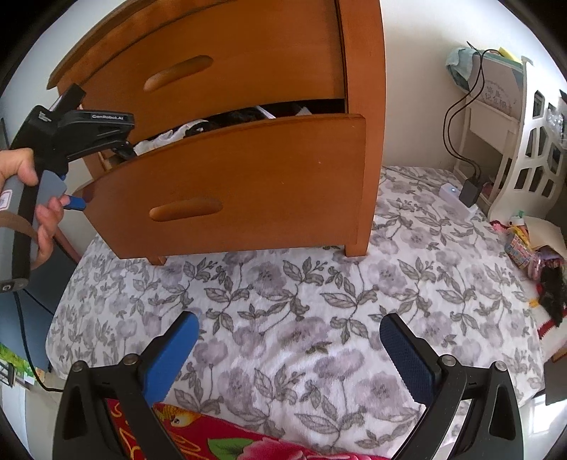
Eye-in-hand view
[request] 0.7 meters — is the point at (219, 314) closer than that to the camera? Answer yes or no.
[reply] Yes.
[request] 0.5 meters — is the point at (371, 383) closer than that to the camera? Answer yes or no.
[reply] Yes.
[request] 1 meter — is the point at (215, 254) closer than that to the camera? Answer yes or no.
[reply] Yes.
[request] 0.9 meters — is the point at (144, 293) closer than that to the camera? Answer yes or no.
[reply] Yes.
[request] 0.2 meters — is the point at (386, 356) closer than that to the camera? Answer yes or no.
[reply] No.
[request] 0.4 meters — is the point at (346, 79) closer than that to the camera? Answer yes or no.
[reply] Yes.
